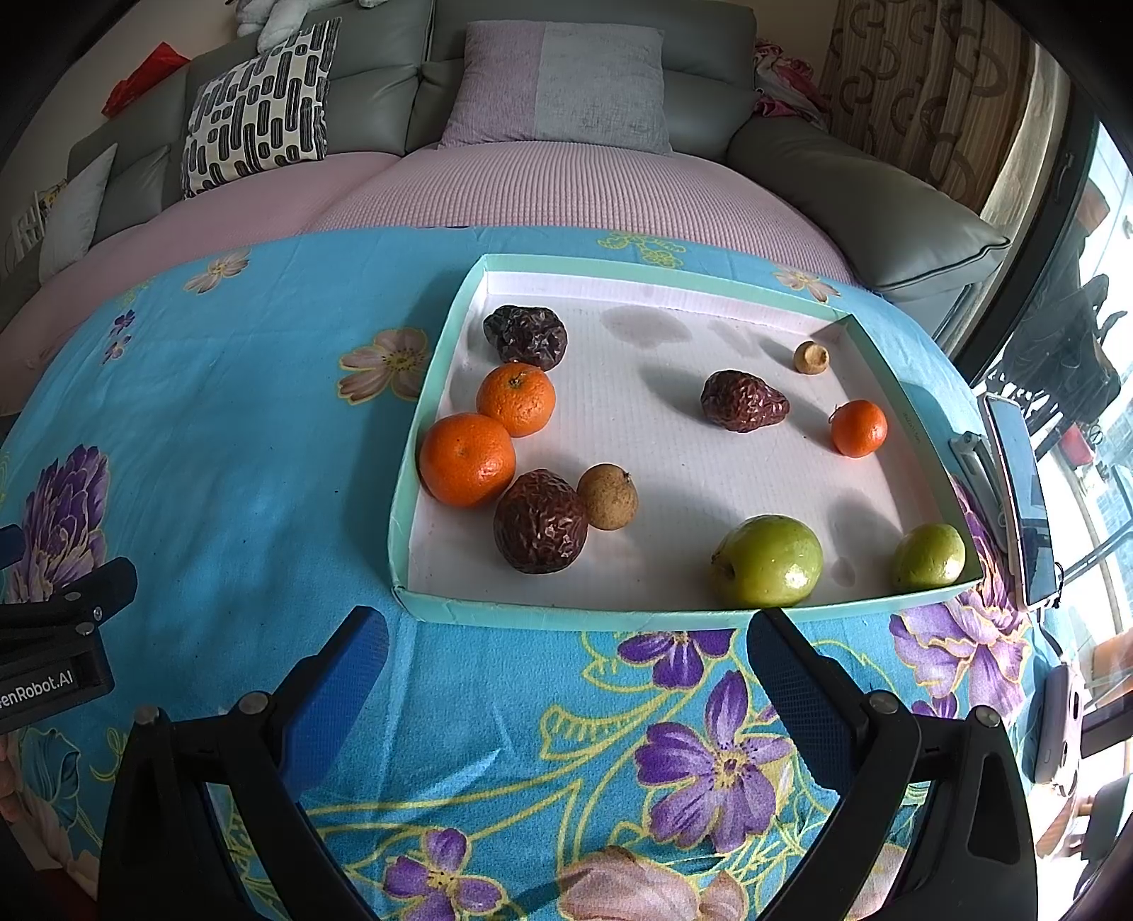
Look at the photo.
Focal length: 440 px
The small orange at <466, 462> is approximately 0.04m in width.
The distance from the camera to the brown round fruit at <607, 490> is 0.17m.
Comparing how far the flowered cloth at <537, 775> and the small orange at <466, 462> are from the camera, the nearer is the flowered cloth.
